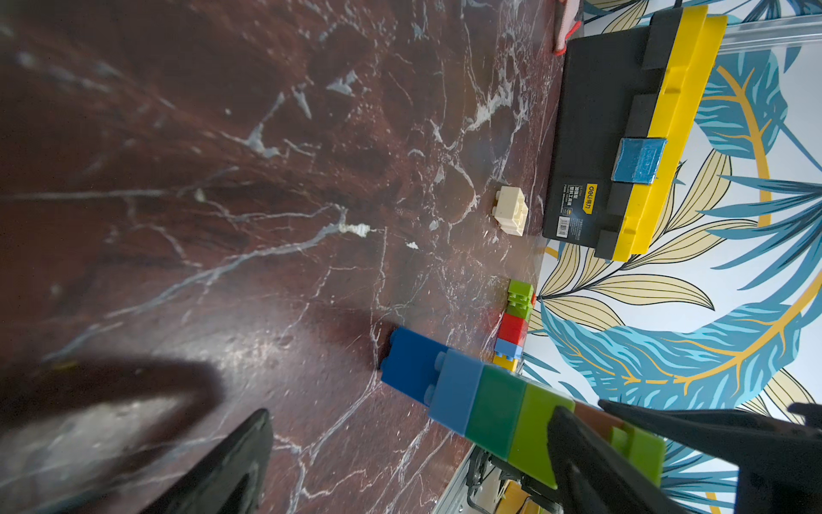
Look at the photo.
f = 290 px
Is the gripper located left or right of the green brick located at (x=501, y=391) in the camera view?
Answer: left
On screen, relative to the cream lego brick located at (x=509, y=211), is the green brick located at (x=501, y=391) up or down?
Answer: down
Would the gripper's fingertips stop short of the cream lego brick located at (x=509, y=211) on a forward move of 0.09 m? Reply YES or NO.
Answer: YES
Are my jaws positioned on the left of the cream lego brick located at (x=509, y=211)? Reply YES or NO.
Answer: YES
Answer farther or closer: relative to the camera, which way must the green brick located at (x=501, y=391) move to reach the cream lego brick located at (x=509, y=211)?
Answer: farther
